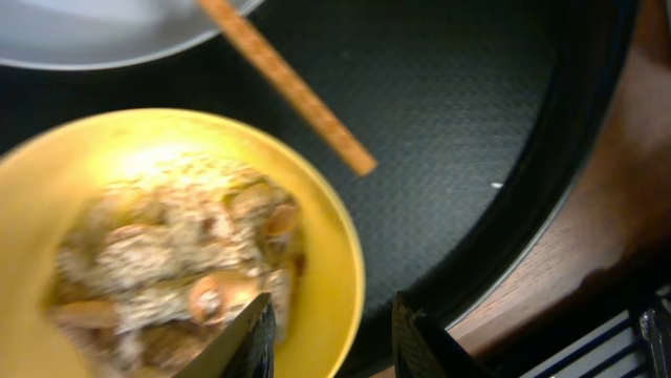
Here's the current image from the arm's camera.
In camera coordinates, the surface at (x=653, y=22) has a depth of 7.4 inches.
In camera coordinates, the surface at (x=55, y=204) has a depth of 4.7 inches.
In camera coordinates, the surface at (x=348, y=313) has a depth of 5.1 inches.
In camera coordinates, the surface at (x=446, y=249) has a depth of 7.2 inches.
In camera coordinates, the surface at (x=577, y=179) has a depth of 6.7 inches.
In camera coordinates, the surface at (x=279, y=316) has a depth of 5.6 inches.
